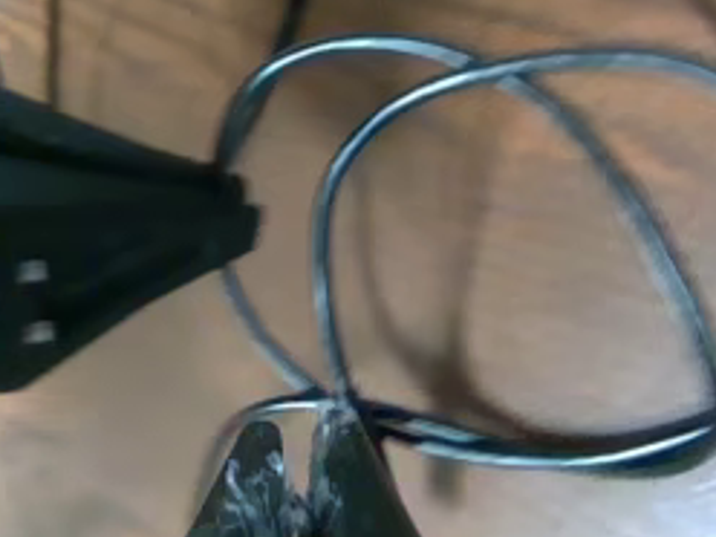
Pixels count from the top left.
What is the depth value of the point at x=682, y=151 in m? Digits only. -> 0.211
Does the gap between the lens and the point at x=21, y=321 exceed 0.36 m? Write 1 for yes and 0 for no. -> 0
How far do you reckon the point at x=682, y=151 is from the point at x=347, y=241 in m? Digits only. -> 0.113
The point at x=567, y=15 is how far from the camera in m? Digits only. -> 0.231
Calculate the distance from the point at x=241, y=166 to the point at x=567, y=15. I need it in m. Digits only. -> 0.144
how far away is the point at x=446, y=154 from the point at x=148, y=27
I need it in m. Digits only. -> 0.179
The point at x=446, y=154 or the point at x=148, y=27, which one's closer? -> point at x=446, y=154
What is the distance between the camera and the point at x=347, y=241 in m? Digits only. -> 0.295
